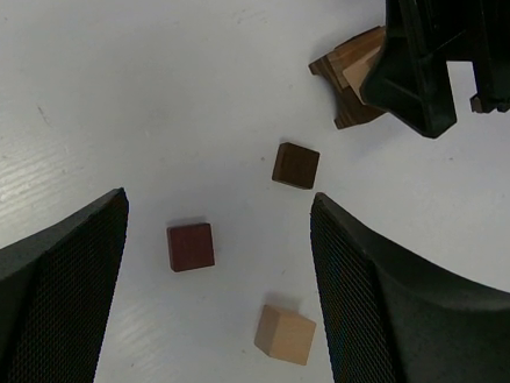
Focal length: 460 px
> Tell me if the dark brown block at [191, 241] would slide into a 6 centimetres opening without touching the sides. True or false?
True.
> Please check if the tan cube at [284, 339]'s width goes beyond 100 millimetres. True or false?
False.
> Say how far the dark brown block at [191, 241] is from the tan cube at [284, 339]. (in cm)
Roughly 9.2 centimetres.
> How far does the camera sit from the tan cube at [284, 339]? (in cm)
The depth is 31.1 centimetres.
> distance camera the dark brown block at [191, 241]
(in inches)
Maybe 12.4 inches.
